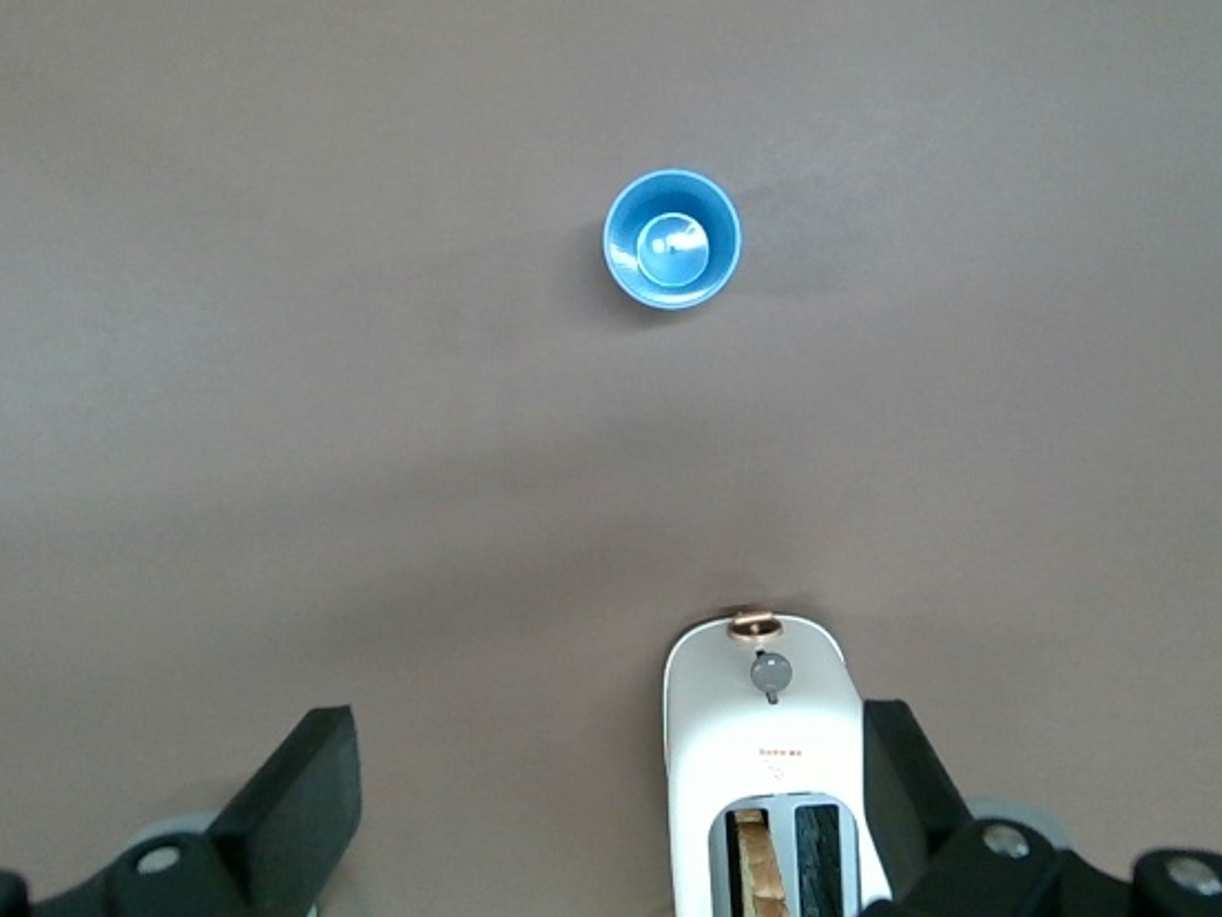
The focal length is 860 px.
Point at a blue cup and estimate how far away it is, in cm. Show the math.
Location: (674, 227)
Endpoints: (671, 169), (671, 308)
Size in pixels = 308 - 169 = 139 px
Physical size ≈ 8.8 cm
Distance from the camera = focal length * physical size / size in pixels = 860 * 8.8 / 139 = 54.4 cm
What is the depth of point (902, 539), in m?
0.639
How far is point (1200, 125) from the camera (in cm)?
59.6
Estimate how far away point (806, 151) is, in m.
0.605
